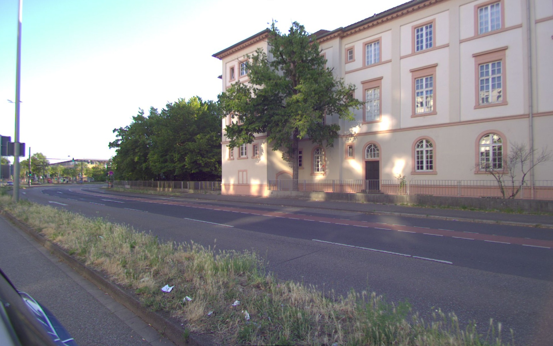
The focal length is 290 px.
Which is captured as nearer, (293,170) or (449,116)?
(449,116)

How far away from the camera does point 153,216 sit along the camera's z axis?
11688mm

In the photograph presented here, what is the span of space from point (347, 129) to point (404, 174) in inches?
216

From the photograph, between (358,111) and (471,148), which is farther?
(358,111)

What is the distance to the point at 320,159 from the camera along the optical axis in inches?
951

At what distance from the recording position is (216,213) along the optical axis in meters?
13.0

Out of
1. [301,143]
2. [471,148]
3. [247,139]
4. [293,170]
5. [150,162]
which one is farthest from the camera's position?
[150,162]

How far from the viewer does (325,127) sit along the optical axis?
20.8 metres

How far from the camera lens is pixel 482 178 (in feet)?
54.8

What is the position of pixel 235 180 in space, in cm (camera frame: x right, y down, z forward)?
(-325, 69, 2534)

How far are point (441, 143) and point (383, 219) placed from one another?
31.9ft

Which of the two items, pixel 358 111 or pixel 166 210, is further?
pixel 358 111

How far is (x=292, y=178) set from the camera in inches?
988

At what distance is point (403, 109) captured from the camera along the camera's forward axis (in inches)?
782

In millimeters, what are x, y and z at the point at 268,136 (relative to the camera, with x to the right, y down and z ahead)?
(-264, -2785, 23009)

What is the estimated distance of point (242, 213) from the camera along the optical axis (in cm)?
1328

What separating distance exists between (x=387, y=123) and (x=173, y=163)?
2255 centimetres

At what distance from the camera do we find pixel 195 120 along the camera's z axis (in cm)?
3561

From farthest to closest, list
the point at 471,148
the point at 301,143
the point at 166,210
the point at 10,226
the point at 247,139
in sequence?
the point at 301,143
the point at 247,139
the point at 471,148
the point at 166,210
the point at 10,226

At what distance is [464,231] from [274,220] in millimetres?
6097

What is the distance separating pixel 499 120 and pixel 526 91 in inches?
71.0

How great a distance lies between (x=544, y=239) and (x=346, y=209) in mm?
7922

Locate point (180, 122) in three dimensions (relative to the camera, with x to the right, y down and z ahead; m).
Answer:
(-10.32, -5.38, 32.40)
